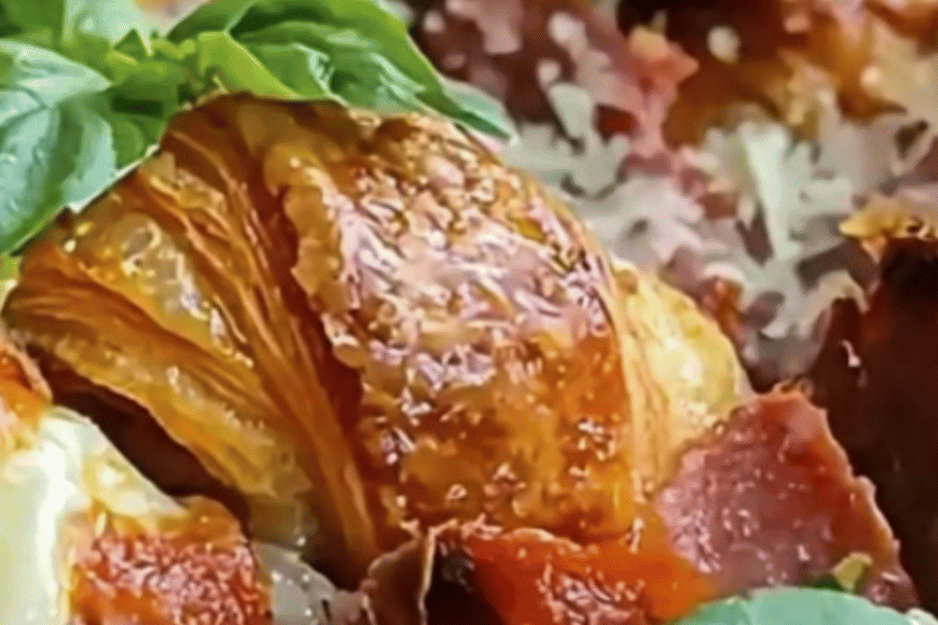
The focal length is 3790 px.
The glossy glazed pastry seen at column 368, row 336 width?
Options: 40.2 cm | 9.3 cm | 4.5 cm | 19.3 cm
4.5 cm
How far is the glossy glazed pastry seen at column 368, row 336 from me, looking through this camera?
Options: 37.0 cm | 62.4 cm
37.0 cm
